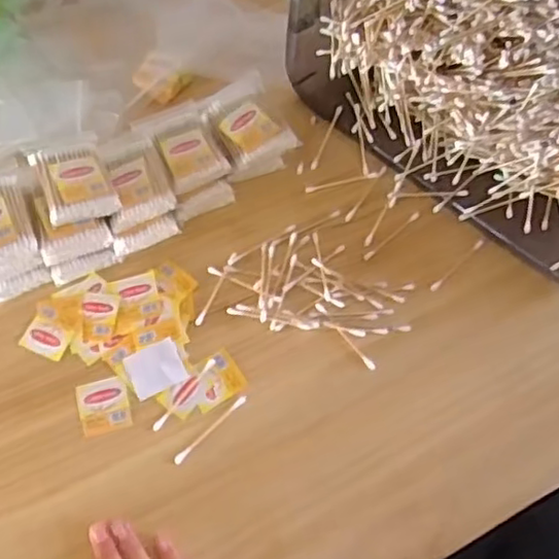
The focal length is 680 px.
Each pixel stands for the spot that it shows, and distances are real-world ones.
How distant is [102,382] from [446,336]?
0.935ft

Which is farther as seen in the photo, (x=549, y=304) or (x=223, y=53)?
(x=223, y=53)

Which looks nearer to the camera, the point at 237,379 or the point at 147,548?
the point at 147,548

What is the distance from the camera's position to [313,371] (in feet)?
1.834

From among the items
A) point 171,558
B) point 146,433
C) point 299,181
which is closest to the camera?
point 171,558

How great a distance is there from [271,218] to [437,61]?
0.692ft

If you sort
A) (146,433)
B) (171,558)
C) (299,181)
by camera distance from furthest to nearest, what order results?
(299,181)
(146,433)
(171,558)

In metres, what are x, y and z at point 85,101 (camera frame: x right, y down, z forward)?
(-0.191, -0.175, 0.660)

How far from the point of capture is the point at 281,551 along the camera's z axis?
0.495 meters

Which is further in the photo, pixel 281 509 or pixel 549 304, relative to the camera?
pixel 549 304

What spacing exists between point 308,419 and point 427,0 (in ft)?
1.264

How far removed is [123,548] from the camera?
0.480m

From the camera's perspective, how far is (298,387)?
55.2cm

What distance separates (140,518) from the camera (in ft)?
1.663

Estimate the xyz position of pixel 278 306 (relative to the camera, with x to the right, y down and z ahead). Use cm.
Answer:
(-0.1, 2.2, 58.0)

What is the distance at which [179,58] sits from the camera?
2.297 ft

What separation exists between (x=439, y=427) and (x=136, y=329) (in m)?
0.256

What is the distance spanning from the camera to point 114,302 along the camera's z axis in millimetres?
579

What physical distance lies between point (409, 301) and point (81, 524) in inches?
12.38

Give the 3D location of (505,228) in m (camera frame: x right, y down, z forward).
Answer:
(0.204, -0.047, 0.624)

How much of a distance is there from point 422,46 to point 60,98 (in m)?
0.351

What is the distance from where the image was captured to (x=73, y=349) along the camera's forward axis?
0.561 m

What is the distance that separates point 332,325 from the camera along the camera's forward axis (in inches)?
22.64
